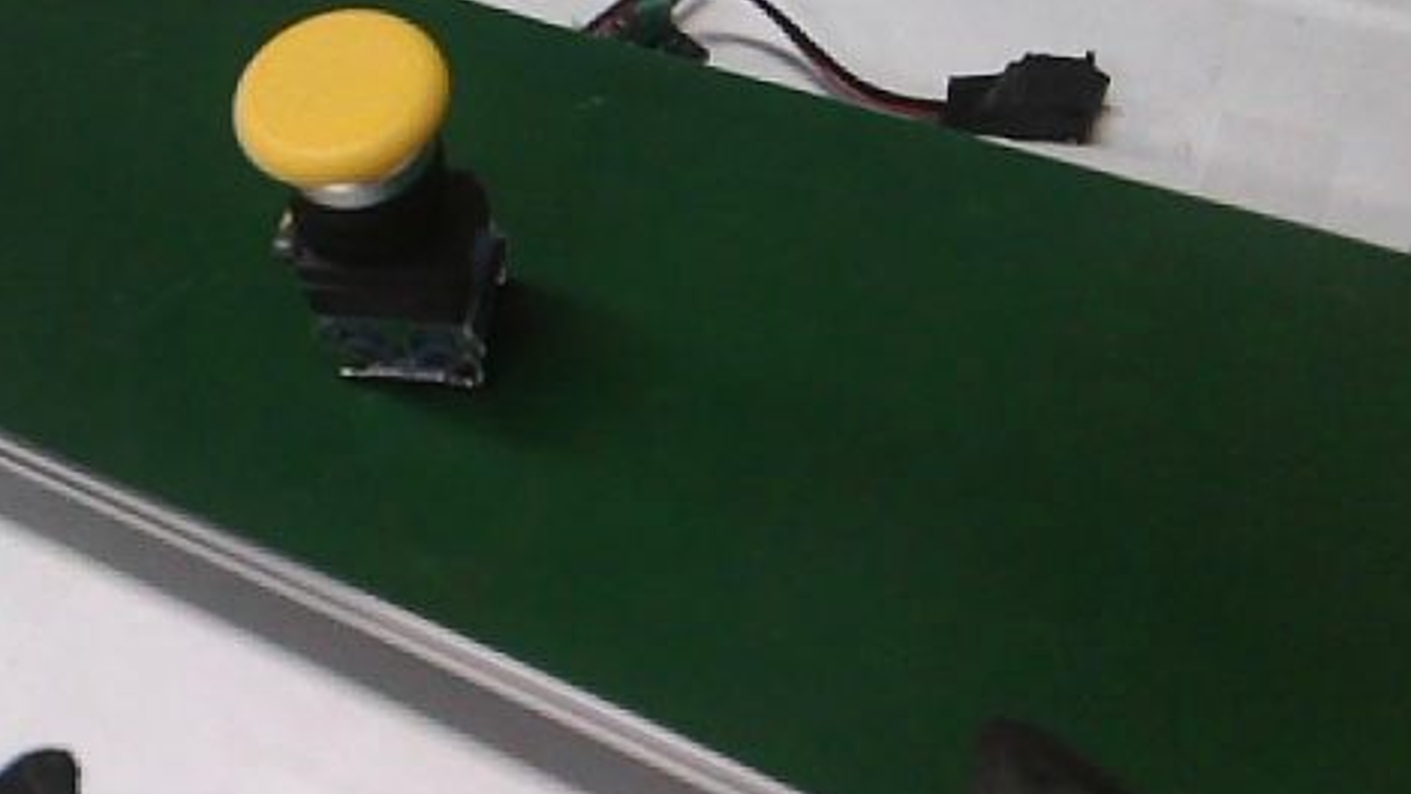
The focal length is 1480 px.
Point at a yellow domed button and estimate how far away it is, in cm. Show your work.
Position in the image: (347, 94)
Opposite edges: (236, 99), (446, 99)
Span in the image = 446 - 236 = 210 px
Actual span ≈ 3.5 cm
Distance = focal length · actual span / span in the image = 1480 · 3.5 / 210 = 24.7 cm
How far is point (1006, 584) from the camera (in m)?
0.27
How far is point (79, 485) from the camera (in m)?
0.32
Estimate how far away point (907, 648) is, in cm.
26.5
